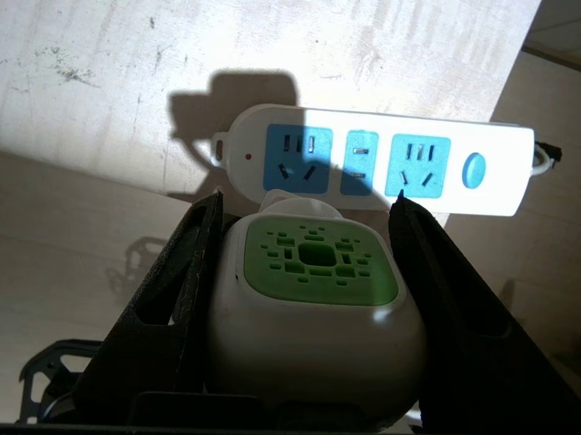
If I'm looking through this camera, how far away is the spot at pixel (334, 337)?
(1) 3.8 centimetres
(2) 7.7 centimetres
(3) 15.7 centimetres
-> 2
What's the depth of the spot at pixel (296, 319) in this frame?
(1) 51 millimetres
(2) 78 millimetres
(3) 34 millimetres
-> 2
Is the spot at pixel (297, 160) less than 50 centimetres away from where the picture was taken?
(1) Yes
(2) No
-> 1
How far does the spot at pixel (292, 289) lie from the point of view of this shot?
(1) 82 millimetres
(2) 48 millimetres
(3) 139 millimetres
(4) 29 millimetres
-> 1
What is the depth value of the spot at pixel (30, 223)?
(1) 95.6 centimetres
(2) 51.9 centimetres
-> 1
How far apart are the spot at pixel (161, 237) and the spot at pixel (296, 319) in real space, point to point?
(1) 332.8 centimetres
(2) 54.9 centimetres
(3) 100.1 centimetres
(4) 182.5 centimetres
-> 3
